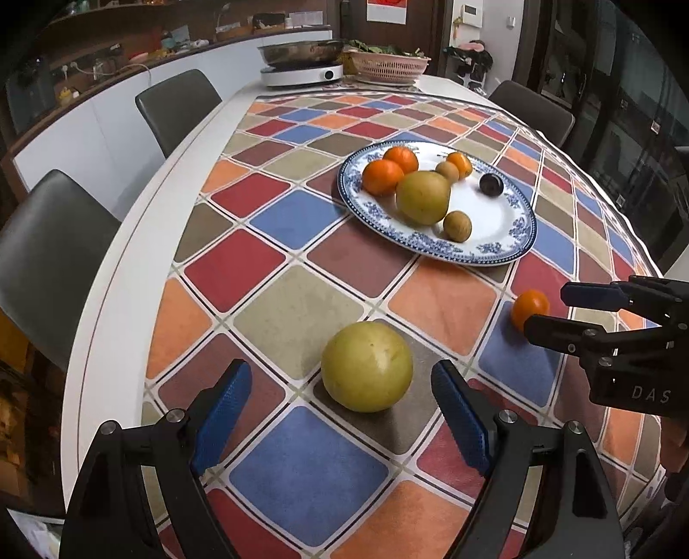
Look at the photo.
**From this vantage point, how far off is point (353, 242)? I need it in cm.**
21.6 centimetres.

**Which of these two is further from the camera: point (207, 130), point (355, 308)?**
Point (207, 130).

**Which is the far one, point (411, 196) or point (233, 499)?**
Point (411, 196).

**Give me the range from the camera to point (467, 468). I need it in cm.**
11.8 centimetres.

